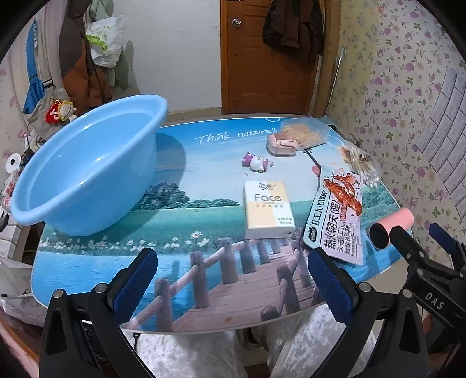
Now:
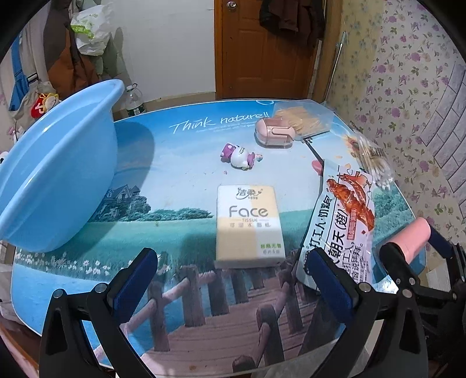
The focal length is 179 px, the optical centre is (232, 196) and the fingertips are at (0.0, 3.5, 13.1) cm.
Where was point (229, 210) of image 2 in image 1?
[254, 196]
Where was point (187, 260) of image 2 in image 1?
[222, 234]
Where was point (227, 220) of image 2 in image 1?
[254, 203]
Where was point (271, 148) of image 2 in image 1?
[279, 156]
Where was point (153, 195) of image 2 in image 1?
[191, 190]
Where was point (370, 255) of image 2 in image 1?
[359, 232]
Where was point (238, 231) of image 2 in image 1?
[261, 210]
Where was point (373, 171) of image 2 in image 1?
[362, 173]
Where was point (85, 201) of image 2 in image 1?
[132, 193]
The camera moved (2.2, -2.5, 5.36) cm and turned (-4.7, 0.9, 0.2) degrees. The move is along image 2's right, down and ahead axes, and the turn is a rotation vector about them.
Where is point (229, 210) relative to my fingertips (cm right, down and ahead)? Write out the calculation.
Match in image 1: (254, 196)
Lens distortion: small
With the camera's turn undone = (254, 196) rotated by (4.7, -0.9, -0.2) degrees = (251, 181)
Shift in y = 181 - 210 = -29 px
Pixels from centre = 181 - 196 = -15 px
Depth = (focal length × move down - pixels from centre × move ahead) / shift = (179 × (-2.5) - (-15) × 5.36) / (-29) = (-447.5 - (-80.4)) / (-29) = -367.1 / (-29) = 12.7 cm
Right of the camera = (x - centre x) × depth / focal length = (229 - 232) × 12.7 / 179 = -0.2 cm
Down from the camera = (y - centre y) × depth / focal length = (210 - 196) × 12.7 / 179 = 1.0 cm
Offset = (right, down, depth) - fingertips = (-0.2, 1.0, 12.7) - (0.0, 3.5, 13.1) = (-0.2, -2.5, -0.4) cm
Between the fingers? no
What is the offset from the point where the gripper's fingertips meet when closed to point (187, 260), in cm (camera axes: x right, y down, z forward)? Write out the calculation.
Match in image 1: (222, 234)
Lens distortion: too large to triangulate
Depth ≈ 12.8 cm
Right of the camera ≈ -3.5 cm
Down from the camera ≈ 4.9 cm
Offset = (right, down, depth) - fingertips = (-3.5, 4.9, 12.8) - (0.0, 3.5, 13.1) = (-3.5, 1.4, -0.3) cm
Between the fingers? maybe
